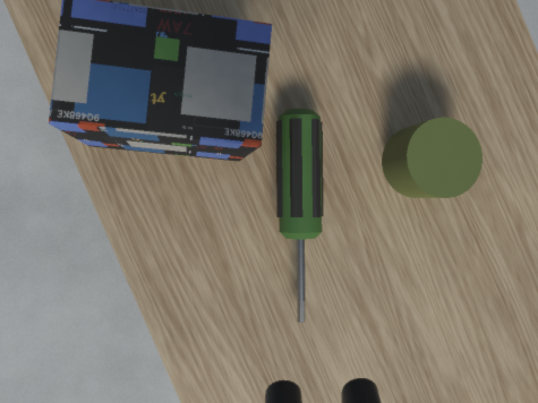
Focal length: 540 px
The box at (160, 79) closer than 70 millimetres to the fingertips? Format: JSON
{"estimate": false}
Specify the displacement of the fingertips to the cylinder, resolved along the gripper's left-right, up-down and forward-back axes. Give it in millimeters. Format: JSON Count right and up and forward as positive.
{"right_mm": 64, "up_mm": 9, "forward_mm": 129}
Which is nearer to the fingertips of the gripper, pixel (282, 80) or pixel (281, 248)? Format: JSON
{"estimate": "pixel (281, 248)"}
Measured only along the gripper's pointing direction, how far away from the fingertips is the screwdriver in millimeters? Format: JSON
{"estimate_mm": 126}
